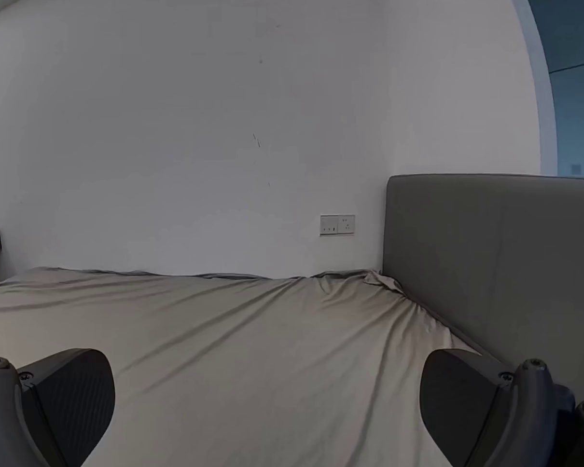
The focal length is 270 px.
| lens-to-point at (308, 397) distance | 53.8 cm |
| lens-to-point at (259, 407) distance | 50.2 cm |
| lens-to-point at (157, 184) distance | 115.8 cm |
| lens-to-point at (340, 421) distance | 46.5 cm |
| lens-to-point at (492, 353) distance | 59.2 cm |
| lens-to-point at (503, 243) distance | 59.6 cm |
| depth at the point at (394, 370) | 62.3 cm |
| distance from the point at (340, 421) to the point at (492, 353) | 47.7 cm |
